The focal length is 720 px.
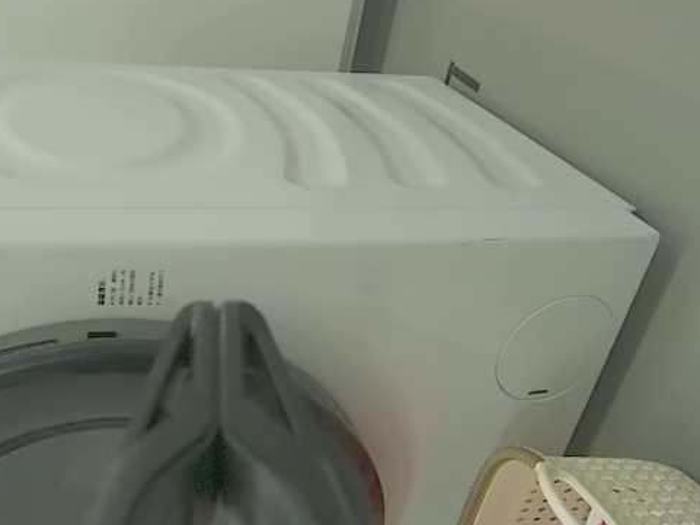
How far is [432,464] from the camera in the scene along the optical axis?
1.924ft

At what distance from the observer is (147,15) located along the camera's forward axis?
3.079ft

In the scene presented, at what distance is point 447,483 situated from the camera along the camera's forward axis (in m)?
0.603

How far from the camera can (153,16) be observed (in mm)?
943
